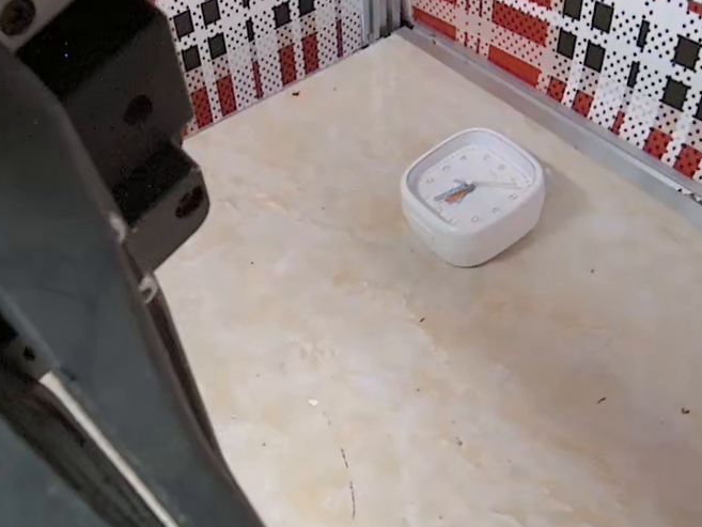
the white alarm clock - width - 9.9 centimetres
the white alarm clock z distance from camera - 54.2 centimetres
